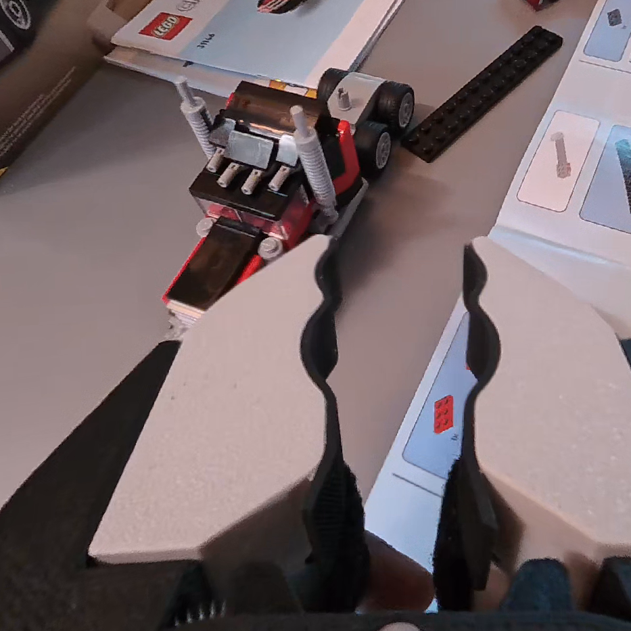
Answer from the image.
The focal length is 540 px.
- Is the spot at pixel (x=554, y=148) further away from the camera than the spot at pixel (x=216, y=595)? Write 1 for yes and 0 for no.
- 1
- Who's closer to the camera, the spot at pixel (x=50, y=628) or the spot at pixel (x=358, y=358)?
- The spot at pixel (x=50, y=628).
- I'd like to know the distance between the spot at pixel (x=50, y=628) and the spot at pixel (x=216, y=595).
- Around 0.017 metres.
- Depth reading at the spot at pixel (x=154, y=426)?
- Around 0.084 metres.
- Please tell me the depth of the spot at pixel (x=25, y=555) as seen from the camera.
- Around 0.070 metres.
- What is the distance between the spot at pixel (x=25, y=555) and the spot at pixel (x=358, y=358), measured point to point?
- Around 0.132 metres.
